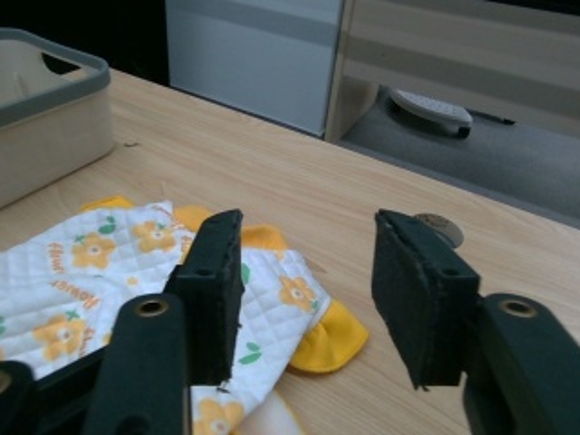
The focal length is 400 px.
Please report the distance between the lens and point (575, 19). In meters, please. 1.017 m.
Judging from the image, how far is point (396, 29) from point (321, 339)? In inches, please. 48.0 in.
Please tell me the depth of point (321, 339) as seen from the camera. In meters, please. 0.247 m.
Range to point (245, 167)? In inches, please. 16.3 in.
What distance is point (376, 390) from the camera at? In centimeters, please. 24.0 cm.
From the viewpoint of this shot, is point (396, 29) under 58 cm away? No.
